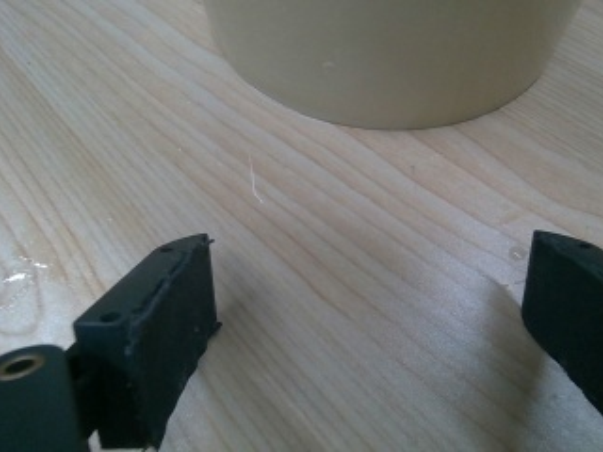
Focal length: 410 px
* **range to the cream container located at <389, 57>:** 10.9 centimeters
* **range to the spot at pixel <539, 381>:** 9.0 centimeters
* **range to the spot at pixel <468, 57>:** 10.9 centimeters
* **range to the spot at pixel <340, 300>:** 10.3 centimeters
* **range to the spot at pixel <455, 211>:** 11.3 centimeters
* **range to the spot at pixel <289, 202>:** 11.9 centimeters
* **distance from camera to the spot at pixel <245, 306>:** 10.4 centimeters
* **sensor-to-spot at pixel <579, 206> distance:** 11.2 centimeters
